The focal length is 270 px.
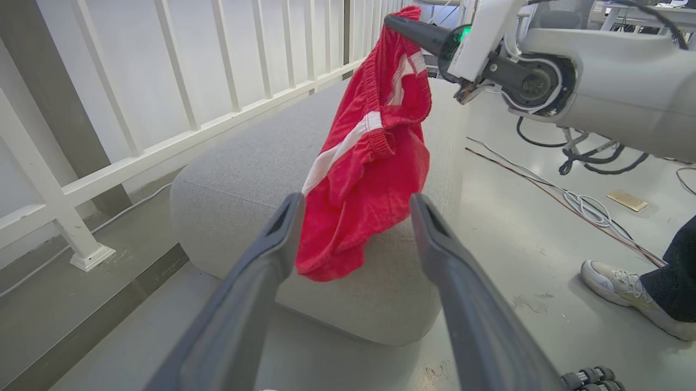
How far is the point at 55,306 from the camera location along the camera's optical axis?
19.96 inches

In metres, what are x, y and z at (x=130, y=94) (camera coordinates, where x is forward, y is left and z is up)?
(0.808, 0.678, 0.295)

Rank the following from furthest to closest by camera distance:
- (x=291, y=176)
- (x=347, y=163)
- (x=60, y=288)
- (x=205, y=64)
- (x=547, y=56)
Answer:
(x=205, y=64) > (x=60, y=288) > (x=291, y=176) > (x=347, y=163) > (x=547, y=56)

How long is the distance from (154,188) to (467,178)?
1.185m

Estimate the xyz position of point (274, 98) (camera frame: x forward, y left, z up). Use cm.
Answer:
(110.8, 30.0, 37.7)

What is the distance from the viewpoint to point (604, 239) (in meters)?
0.853

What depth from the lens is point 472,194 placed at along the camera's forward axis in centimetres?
104.6

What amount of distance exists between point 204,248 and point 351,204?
1.206ft

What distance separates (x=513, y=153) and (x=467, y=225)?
0.727m

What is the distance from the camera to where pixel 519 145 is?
56.66 inches

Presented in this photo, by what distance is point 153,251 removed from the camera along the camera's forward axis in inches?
25.26

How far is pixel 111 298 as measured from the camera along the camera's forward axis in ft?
1.747

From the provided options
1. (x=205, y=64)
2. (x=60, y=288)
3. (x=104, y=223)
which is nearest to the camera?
(x=60, y=288)

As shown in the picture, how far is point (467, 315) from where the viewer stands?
0.197 ft

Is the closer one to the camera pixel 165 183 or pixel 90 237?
pixel 90 237

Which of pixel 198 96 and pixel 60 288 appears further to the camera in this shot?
pixel 198 96

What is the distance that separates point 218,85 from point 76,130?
1.829 feet

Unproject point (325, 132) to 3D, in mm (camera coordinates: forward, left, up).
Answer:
(571, 44, 120)

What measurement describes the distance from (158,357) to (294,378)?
278 millimetres

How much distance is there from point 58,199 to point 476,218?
3.694 feet

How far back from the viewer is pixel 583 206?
0.991m

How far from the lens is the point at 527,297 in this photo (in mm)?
663

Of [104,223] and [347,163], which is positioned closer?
[347,163]
